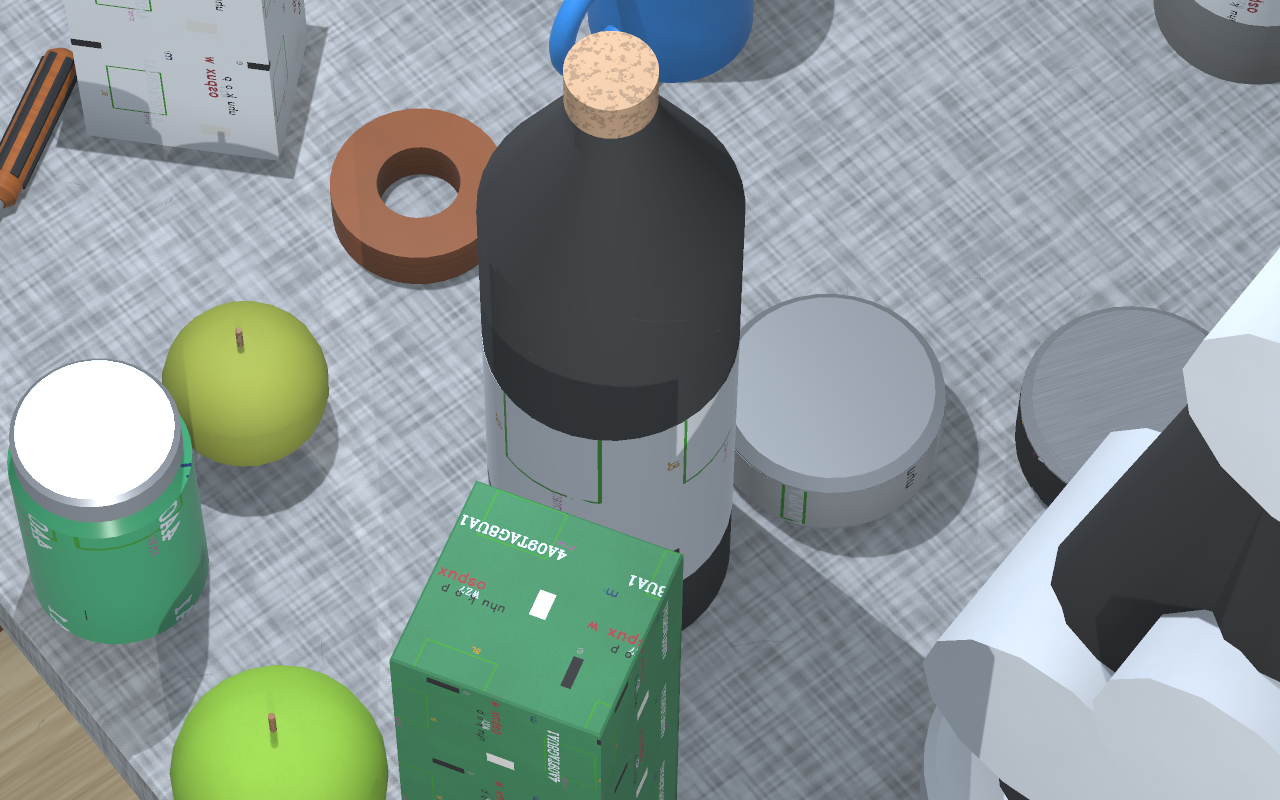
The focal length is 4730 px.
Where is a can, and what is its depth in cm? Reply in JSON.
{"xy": [835, 411], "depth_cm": 173.2}
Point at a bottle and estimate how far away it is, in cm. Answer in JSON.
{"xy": [616, 311], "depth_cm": 151.8}
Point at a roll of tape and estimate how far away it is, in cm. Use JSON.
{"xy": [393, 160], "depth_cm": 180.9}
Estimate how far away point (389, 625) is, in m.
1.726
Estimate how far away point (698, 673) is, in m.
1.717
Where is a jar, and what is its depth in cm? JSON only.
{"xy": [107, 501], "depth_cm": 163.1}
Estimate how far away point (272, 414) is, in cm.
171.8
